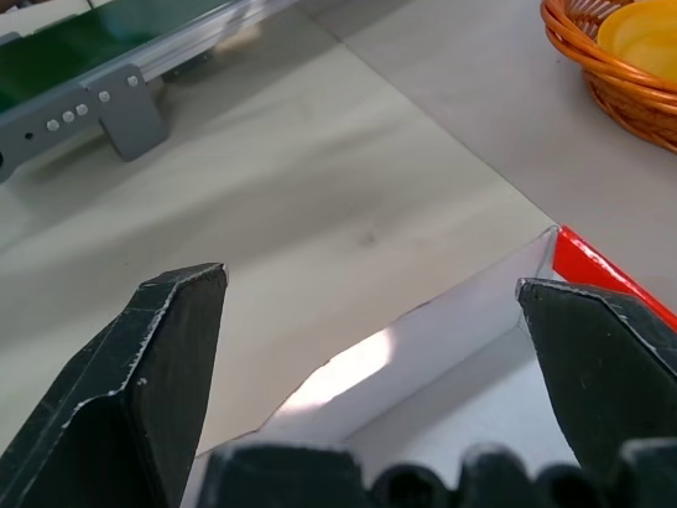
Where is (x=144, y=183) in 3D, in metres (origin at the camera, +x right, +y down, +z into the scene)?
(-0.138, -0.050, 0.348)

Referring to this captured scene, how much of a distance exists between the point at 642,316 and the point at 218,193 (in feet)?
0.98

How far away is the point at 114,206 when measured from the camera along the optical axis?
0.34 metres

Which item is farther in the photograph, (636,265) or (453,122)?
(453,122)

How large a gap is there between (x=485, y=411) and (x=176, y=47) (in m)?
0.31

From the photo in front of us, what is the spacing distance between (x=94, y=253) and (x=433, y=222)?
218 mm

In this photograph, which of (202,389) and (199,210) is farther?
(199,210)

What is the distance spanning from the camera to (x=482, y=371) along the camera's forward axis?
0.25 metres

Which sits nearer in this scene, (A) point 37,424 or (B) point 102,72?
(A) point 37,424

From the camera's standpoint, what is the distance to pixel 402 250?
0.30 metres

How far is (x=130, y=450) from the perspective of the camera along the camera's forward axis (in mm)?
61

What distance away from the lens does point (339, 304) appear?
0.28 m

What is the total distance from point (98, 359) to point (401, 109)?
14.11 inches

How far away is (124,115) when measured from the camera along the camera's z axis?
33.7 cm

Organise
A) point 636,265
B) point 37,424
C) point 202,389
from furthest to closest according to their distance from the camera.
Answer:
point 636,265, point 202,389, point 37,424

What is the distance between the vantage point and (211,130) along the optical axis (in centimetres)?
38.0

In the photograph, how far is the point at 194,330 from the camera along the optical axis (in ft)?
0.27

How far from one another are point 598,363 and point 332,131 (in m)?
0.32

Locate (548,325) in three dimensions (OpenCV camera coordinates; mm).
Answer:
(40, 13, 92)

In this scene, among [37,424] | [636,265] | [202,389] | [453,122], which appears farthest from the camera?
[453,122]

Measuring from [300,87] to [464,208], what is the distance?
18.1 cm

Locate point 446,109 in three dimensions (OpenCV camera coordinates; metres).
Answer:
(0.085, -0.114, 0.385)

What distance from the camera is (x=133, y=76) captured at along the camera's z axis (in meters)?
0.33
